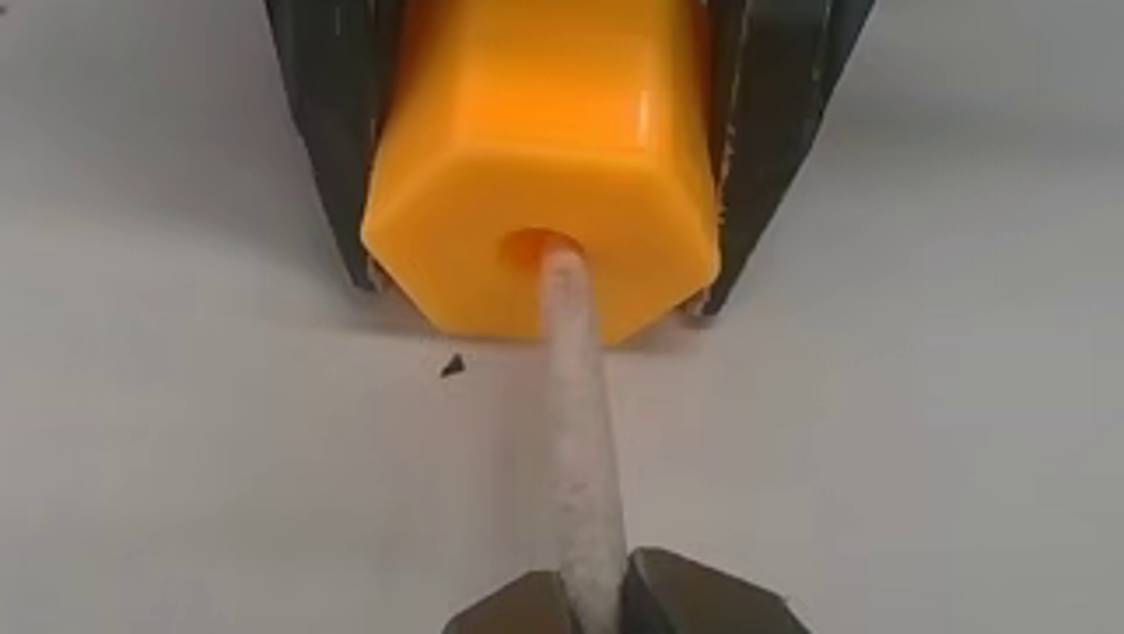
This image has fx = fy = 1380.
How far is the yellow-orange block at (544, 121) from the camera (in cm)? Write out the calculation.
Actual span ≈ 2.7 cm
Edge pixels: (390, 116), (705, 127)
Span in pixels = sqrt((705 - 390)^2 + (127 - 116)^2) = 315 px
Distance = focal length * actual span / span in pixels = 1380 * 2.7 / 315 = 11.8 cm
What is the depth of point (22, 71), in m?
0.146
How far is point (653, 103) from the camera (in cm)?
11.2
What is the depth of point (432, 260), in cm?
12.1
